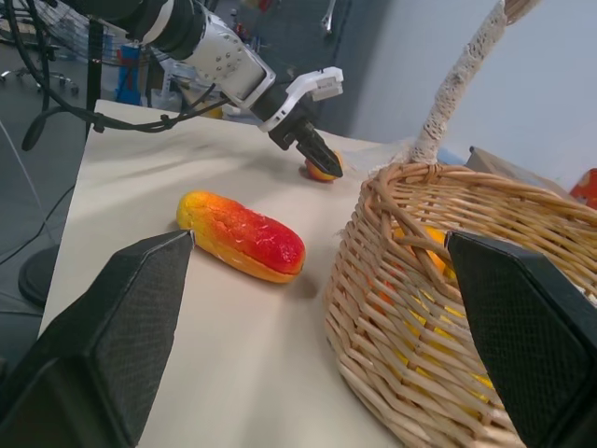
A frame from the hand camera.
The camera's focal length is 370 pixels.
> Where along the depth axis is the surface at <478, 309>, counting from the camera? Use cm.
It's about 8.5cm away.
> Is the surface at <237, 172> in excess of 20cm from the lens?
yes
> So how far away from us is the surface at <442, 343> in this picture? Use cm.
That's 16.6cm.
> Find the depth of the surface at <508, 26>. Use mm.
It's roughly 235mm from the lens.
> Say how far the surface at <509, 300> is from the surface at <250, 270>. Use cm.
Around 22.2cm, point to point.
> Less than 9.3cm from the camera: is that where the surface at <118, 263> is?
yes
